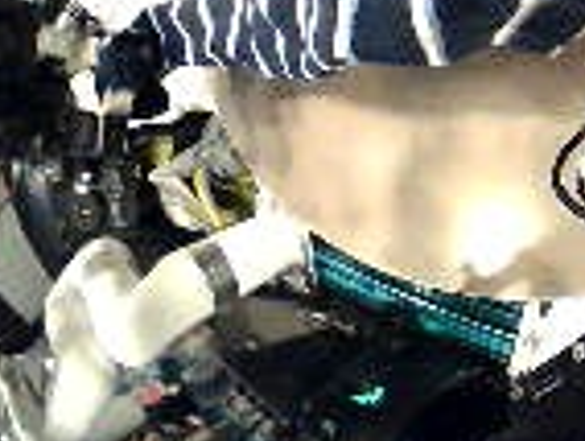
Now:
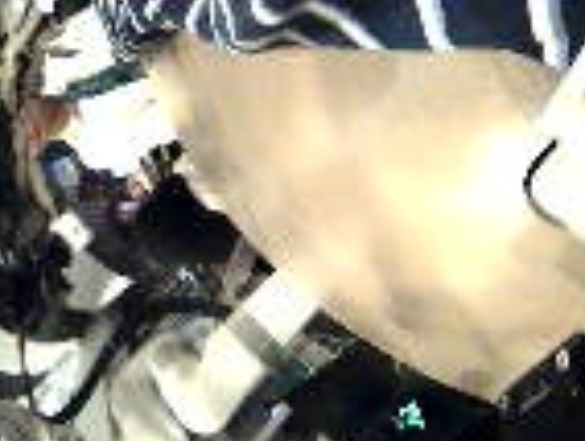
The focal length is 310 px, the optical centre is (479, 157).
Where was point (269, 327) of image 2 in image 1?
[234, 261]
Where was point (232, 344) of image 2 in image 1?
[186, 267]
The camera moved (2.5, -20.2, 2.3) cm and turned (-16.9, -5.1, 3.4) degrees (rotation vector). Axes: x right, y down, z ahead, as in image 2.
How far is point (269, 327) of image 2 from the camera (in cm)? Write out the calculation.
In image 1: (234, 261)
Lens distortion: too large to triangulate
Depth by eye: about 36.4 cm
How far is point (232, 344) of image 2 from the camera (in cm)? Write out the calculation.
In image 1: (186, 267)
Lens distortion: too large to triangulate
Depth by eye: about 32.0 cm
